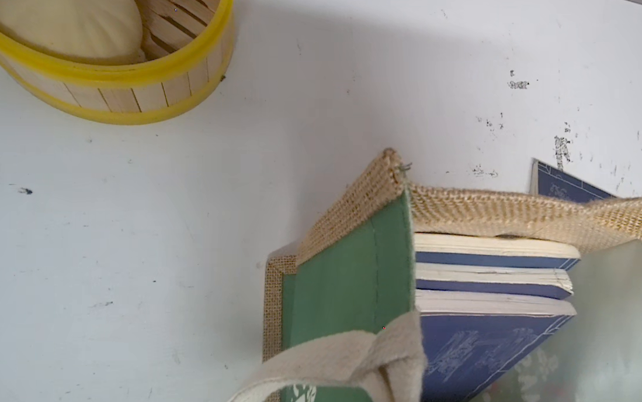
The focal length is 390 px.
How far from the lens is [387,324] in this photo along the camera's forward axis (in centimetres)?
11.7

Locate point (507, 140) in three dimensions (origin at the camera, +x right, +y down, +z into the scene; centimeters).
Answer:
(20.9, -6.3, 41.6)

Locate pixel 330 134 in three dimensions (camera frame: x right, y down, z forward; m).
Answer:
(0.011, -0.055, 0.366)

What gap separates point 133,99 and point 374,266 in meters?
0.229

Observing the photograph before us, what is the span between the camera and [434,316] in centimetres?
17.8

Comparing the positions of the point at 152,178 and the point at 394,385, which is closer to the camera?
the point at 394,385

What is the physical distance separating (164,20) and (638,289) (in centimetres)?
35.2

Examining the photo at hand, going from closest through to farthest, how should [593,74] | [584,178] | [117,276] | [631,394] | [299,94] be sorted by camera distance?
[631,394] → [117,276] → [299,94] → [584,178] → [593,74]

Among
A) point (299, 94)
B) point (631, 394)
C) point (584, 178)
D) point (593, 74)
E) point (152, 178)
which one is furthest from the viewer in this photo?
point (593, 74)

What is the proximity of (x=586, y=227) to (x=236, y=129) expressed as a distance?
27.0 cm

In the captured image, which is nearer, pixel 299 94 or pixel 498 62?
pixel 299 94

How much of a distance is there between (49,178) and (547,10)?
54.1 cm

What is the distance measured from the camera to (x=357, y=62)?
390 mm

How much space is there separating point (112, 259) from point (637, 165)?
23.14 inches

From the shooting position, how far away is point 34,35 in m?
0.266

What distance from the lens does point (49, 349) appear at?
28.5 cm

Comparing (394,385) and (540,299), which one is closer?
(394,385)

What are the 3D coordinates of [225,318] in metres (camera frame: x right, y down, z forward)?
(-0.071, 0.085, 0.312)

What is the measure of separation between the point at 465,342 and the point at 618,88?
18.59 inches

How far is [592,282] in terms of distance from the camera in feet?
0.658

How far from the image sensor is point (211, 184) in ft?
1.091

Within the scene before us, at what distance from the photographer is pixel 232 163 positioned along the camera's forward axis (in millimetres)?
340

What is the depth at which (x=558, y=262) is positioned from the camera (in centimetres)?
19.9
